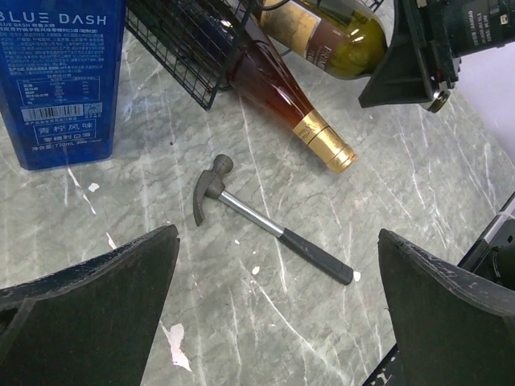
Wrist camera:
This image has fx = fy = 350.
Which of the blue bottle at column 49, row 42 or the gold cap at column 319, row 136 could a straight wire from the camera reach only using the longer length?
=> the gold cap
Is it true that the blue bottle at column 49, row 42 is closer to the camera than the gold cap at column 319, row 136?
=> yes
If this photo were mirrored top-to-bottom, would the gold cap at column 319, row 136 appear on the left or right of the blue bottle at column 49, row 42?
=> right
If the photo is rotated 180 degrees, on which side of the green wine bottle at column 328, row 30 does the blue bottle at column 49, row 42 appear, left or right?
=> right
